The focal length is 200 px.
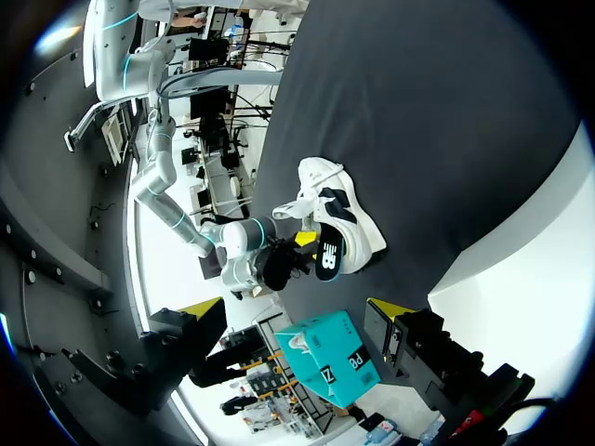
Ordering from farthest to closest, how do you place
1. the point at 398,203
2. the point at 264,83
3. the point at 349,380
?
1. the point at 264,83
2. the point at 349,380
3. the point at 398,203

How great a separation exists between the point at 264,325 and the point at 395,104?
3446mm

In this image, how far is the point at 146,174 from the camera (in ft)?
1.704

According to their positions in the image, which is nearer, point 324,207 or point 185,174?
point 324,207

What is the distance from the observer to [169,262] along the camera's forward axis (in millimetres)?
3010

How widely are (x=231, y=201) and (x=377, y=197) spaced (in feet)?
11.552

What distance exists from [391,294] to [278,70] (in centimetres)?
121.6

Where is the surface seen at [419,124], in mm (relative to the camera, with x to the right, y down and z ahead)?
(195, -162, 232)

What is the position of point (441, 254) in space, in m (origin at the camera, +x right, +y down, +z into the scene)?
(0.239, 0.043, 0.257)

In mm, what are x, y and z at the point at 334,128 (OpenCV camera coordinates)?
(87, -225, 399)

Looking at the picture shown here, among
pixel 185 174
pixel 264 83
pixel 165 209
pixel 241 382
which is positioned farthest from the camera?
pixel 185 174

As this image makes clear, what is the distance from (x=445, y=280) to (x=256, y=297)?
342.8cm

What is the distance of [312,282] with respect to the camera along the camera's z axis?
2.221 ft

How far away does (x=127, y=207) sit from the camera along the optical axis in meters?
2.851

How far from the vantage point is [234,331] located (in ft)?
9.381

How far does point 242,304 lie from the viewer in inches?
123.42

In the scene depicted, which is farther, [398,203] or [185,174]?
[185,174]

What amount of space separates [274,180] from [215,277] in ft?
9.824

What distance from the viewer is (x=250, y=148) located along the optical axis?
3105mm

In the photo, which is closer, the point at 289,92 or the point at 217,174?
the point at 289,92

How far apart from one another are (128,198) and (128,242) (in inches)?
40.93

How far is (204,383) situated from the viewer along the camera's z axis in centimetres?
149.6

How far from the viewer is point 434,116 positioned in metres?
0.203
